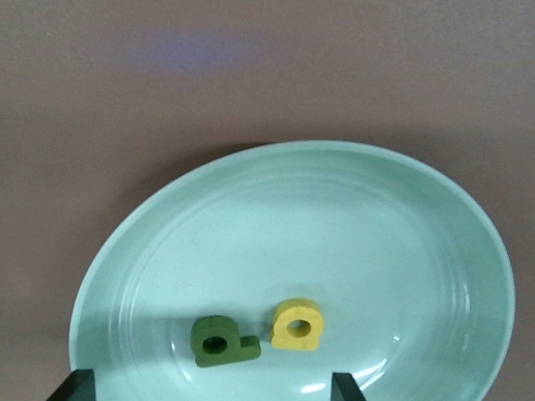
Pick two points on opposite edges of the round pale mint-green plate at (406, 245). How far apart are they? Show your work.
Actual size ≈ 19.0 cm
Edges: (74, 311), (514, 311)
Apparent size = 514 - 74 = 440 px
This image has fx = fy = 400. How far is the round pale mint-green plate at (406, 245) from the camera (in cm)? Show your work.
Depth = focal length * actual size / apparent size = 400 * 19.0 / 440 = 17.3 cm
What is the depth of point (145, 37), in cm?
14.7
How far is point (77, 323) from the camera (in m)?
0.163
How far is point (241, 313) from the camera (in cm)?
19.4
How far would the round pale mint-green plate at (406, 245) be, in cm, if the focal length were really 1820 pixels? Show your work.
Depth = focal length * actual size / apparent size = 1820 * 19.0 / 440 = 78.6 cm
